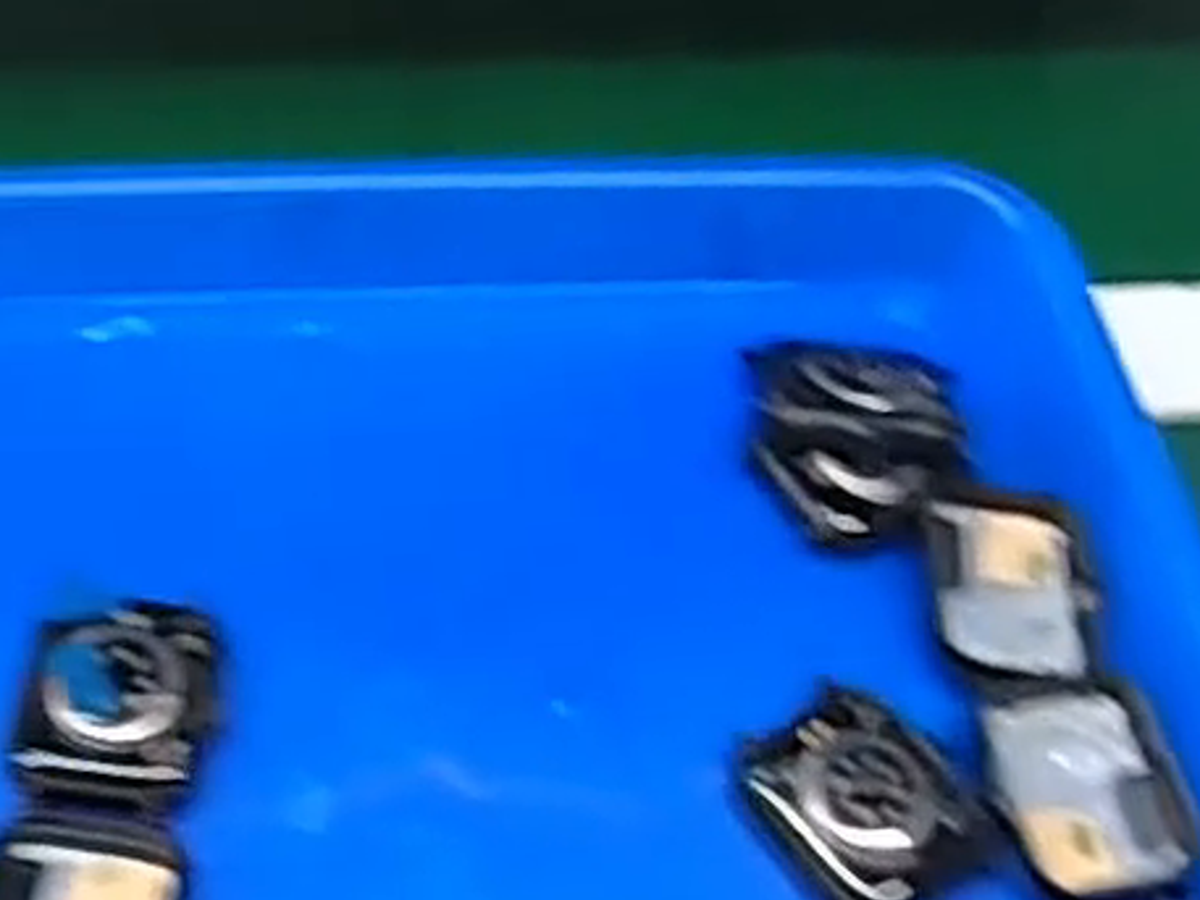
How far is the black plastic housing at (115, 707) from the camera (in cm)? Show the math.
Endpoints: (16, 709), (220, 709)
Actual size ≈ 3.8 cm
Apparent size = 220 - 16 = 204 px
Focal length ≈ 1860 px
Depth = focal length * actual size / apparent size = 1860 * 3.8 / 204 = 34.6 cm
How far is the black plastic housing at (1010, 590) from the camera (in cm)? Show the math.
Endpoints: (1010, 499), (1010, 679)
Actual size ≈ 3.7 cm
Apparent size = 679 - 499 = 180 px
Depth = focal length * actual size / apparent size = 1860 * 3.7 / 180 = 38.2 cm
